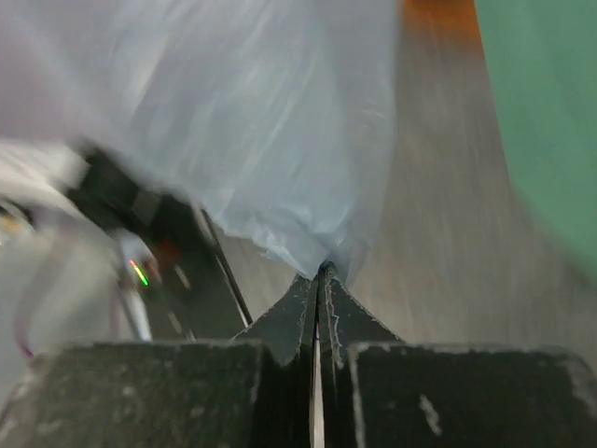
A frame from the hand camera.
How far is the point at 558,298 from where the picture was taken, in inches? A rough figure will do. 11 in
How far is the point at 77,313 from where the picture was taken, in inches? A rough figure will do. 22 in
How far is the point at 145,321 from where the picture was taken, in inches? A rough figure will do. 19 in
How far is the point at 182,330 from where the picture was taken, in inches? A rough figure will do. 18 in
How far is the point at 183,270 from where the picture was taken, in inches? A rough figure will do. 19 in
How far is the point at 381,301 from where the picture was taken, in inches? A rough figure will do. 14 in
